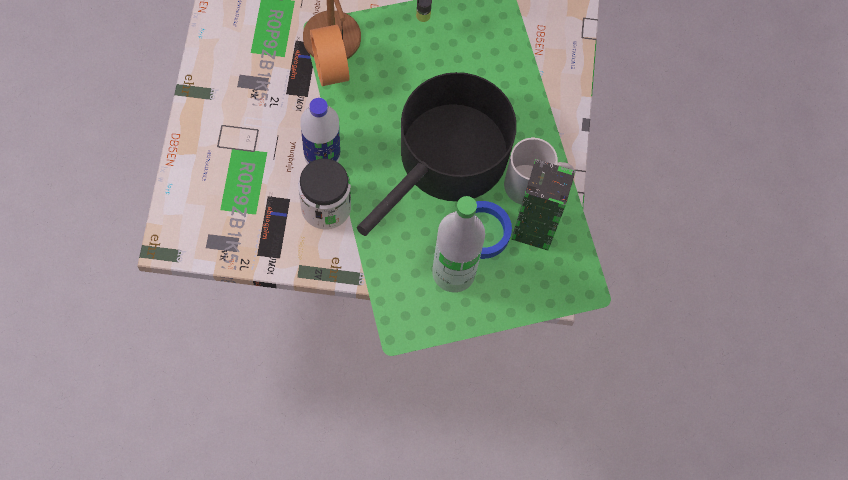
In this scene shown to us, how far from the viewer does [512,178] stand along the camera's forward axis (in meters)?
2.161

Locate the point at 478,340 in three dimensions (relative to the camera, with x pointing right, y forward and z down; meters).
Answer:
(0.122, 2.808, 0.226)

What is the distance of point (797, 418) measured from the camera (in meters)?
2.775

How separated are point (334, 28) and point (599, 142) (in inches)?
39.87

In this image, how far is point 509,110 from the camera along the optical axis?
2.181 meters

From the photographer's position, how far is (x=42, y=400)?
2.717 meters

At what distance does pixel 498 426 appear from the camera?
2740 millimetres

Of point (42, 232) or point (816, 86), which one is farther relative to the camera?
point (816, 86)

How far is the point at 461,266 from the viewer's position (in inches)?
80.22

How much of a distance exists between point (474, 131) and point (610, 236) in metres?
0.753

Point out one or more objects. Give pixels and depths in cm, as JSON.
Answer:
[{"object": "jar", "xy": [325, 194], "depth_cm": 208.7}, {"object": "box", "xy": [543, 204], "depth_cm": 202.5}]

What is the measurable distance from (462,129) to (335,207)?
0.311 metres

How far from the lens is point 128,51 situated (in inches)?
119.39

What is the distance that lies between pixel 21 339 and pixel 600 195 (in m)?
1.359

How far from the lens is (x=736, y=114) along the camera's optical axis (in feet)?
9.979

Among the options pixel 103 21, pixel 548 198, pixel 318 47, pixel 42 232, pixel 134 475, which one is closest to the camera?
pixel 548 198

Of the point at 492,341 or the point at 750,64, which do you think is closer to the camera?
the point at 492,341

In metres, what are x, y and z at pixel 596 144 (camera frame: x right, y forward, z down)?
(0.414, 2.996, -0.229)
